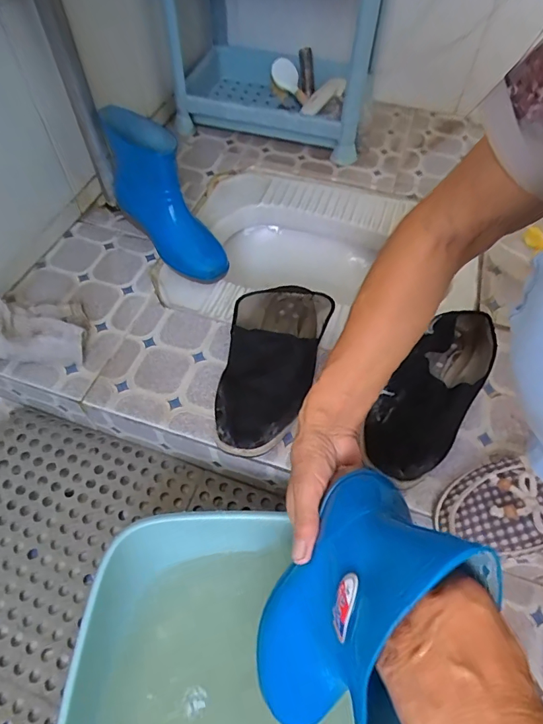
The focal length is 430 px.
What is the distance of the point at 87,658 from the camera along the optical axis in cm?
41.9

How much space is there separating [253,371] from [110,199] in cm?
48.4

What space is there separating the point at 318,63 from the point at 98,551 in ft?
3.21

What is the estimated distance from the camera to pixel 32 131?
70.8 cm

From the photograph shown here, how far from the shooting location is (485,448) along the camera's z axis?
52.0 centimetres

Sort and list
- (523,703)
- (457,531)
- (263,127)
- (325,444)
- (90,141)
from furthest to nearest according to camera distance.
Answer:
(263,127), (90,141), (457,531), (325,444), (523,703)

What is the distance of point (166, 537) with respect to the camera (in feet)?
1.51

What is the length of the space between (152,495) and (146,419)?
4.62 inches

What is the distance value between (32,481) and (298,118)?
2.588 ft

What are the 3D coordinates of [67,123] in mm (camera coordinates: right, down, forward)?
(-325, -379, 690)

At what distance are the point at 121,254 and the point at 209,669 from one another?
0.59 metres

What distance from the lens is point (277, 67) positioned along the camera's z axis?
3.040ft

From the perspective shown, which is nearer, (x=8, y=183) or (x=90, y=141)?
(x=90, y=141)

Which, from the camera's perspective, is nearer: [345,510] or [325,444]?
[345,510]

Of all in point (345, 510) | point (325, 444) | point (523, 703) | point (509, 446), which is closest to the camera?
point (523, 703)

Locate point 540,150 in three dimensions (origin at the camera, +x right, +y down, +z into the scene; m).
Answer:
(0.163, -0.128, 0.263)

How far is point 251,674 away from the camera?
0.44 metres

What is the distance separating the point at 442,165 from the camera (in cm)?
85.6

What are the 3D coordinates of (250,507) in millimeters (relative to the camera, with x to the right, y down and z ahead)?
(-29, 195, 581)

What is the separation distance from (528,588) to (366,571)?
398 millimetres

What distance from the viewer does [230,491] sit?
1.940 feet

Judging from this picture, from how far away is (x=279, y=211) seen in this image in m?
0.81
